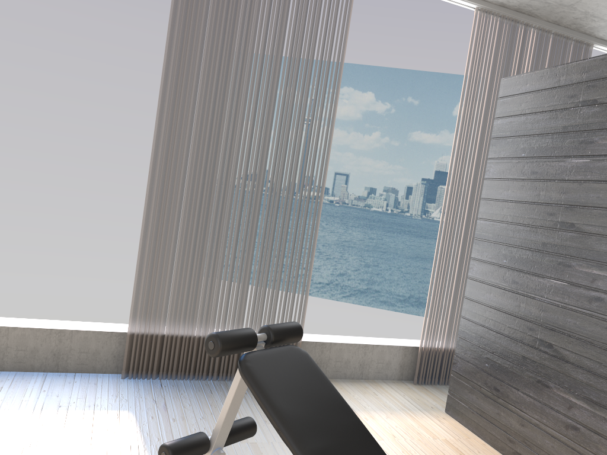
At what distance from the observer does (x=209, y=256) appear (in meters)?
3.24

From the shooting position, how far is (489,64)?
3764 mm

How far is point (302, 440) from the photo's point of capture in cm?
156

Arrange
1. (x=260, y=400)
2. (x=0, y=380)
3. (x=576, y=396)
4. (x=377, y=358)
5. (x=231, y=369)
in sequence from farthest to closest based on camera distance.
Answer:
(x=377, y=358), (x=231, y=369), (x=0, y=380), (x=576, y=396), (x=260, y=400)

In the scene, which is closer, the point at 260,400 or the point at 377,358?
the point at 260,400

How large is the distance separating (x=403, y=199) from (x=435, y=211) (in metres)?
2.07

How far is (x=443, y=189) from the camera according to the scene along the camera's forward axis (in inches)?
1244

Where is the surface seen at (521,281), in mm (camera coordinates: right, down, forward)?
(1205, 296, 2900)

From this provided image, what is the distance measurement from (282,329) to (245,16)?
209 cm

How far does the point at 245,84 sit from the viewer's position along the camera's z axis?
10.5ft

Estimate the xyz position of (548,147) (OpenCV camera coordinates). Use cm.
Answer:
(132, -43, 284)

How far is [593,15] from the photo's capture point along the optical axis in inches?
143

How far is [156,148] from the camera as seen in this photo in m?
3.08

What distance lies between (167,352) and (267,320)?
0.65 metres

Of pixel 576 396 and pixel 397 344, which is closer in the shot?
pixel 576 396

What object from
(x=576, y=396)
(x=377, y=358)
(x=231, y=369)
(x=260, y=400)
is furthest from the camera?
(x=377, y=358)

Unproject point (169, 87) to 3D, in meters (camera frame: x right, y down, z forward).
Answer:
(-0.78, -0.81, 3.06)

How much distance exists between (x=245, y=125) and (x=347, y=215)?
97.2 ft

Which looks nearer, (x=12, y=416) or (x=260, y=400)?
(x=260, y=400)

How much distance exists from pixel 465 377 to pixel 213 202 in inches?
74.4

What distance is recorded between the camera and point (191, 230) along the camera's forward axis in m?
3.21

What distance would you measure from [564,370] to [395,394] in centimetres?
127

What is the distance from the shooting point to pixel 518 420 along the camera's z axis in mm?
2803
